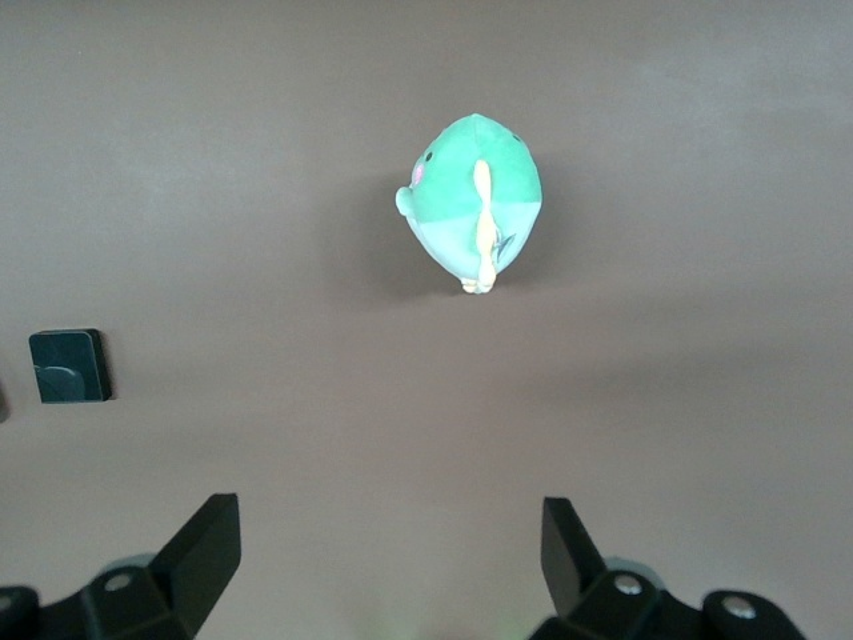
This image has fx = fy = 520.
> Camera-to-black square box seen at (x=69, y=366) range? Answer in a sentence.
The z-distance from the camera to the black square box seen at (x=69, y=366) is 58.0cm.
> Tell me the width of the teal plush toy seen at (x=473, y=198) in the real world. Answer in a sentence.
A gripper closing on the teal plush toy seen at (x=473, y=198) needs an opening of about 11.3cm.
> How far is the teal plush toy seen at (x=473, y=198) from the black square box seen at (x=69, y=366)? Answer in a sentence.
In the real scene, the teal plush toy seen at (x=473, y=198) and the black square box seen at (x=69, y=366) are separated by 50.5cm, point to point.
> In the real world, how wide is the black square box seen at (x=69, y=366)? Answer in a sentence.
The black square box seen at (x=69, y=366) has a width of 8.0cm.
